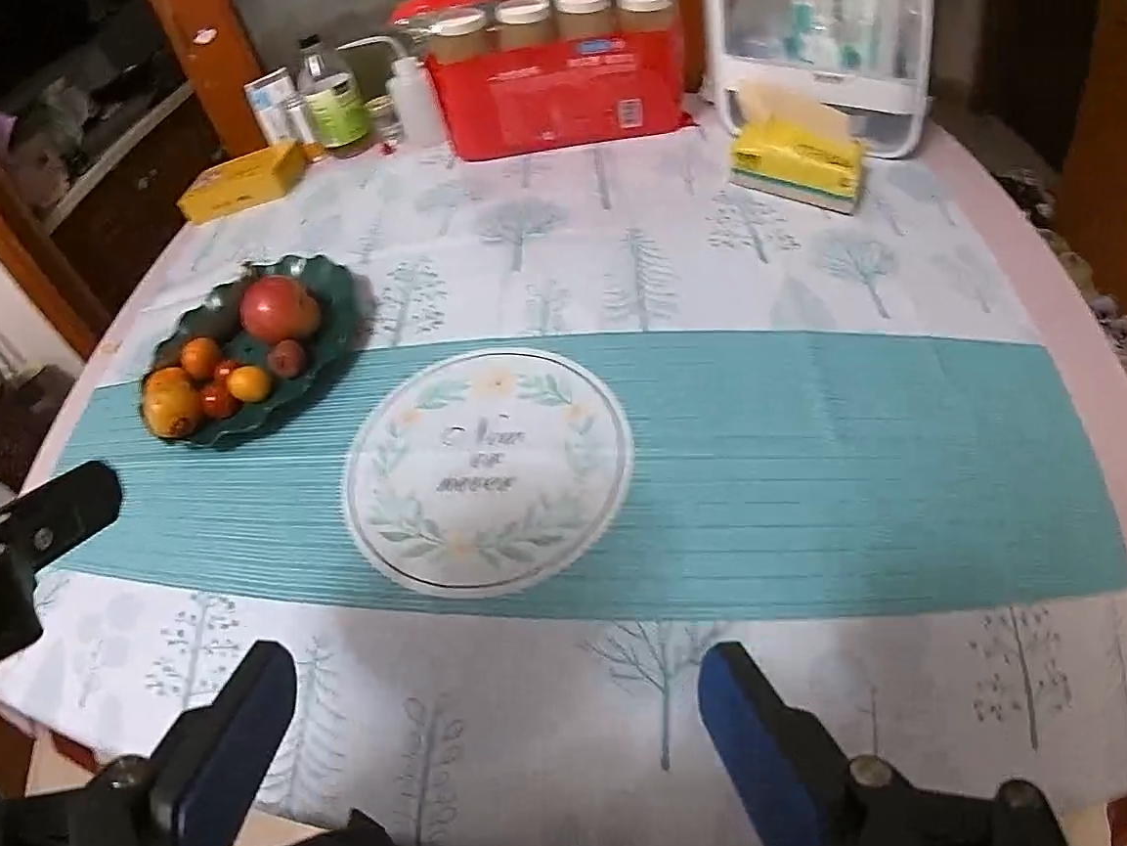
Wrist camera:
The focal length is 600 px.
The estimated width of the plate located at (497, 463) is 20.3 centimetres.
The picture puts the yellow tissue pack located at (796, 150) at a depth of 46.0 centimetres.
